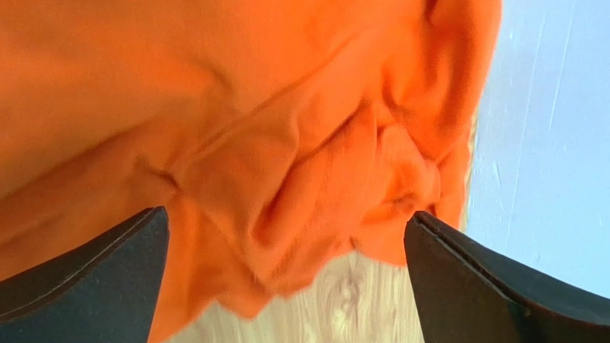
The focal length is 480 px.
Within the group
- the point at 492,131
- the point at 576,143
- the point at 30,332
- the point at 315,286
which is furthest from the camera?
the point at 492,131

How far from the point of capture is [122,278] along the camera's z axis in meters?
0.110

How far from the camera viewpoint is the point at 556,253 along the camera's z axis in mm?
366

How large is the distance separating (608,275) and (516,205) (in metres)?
0.075

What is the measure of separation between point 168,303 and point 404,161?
129 mm

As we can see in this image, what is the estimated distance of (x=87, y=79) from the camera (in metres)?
0.143

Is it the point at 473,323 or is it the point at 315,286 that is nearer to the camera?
the point at 473,323

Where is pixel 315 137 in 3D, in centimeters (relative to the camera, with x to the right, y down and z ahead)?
(0.4, -1.5, 20.3)

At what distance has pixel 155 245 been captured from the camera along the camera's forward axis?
136 mm

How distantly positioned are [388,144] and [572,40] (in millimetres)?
149

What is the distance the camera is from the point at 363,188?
22.1cm

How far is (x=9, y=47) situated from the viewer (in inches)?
4.95

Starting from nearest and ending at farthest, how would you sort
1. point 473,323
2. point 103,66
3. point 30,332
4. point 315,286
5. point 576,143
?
point 30,332, point 473,323, point 103,66, point 315,286, point 576,143

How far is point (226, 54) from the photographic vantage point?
16.5 centimetres

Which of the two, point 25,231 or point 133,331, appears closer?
point 133,331

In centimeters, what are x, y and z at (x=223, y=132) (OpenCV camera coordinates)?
(-3.1, -1.5, 18.3)

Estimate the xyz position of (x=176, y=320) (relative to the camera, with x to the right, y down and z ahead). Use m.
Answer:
(-0.055, 0.063, 0.203)

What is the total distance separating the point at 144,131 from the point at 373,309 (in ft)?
0.767

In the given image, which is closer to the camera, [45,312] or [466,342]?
[45,312]

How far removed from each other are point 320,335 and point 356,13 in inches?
7.95

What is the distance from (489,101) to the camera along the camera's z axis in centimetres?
34.9

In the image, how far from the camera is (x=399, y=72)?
0.760 ft

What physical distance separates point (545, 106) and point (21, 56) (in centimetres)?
30.6
